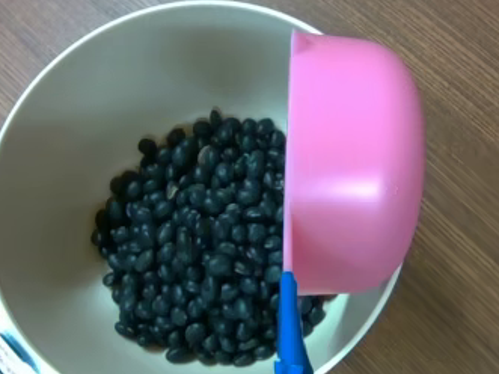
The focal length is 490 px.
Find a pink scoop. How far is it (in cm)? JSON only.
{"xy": [355, 144], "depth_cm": 12.4}
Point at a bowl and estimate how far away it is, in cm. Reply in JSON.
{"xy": [190, 56], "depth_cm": 22.4}
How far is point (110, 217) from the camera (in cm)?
24.1
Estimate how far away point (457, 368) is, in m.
0.267
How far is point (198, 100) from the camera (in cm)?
24.9
